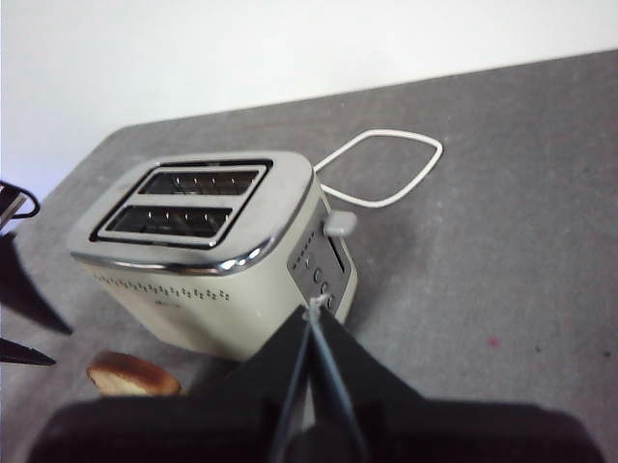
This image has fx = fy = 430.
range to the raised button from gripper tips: 10.3 inches
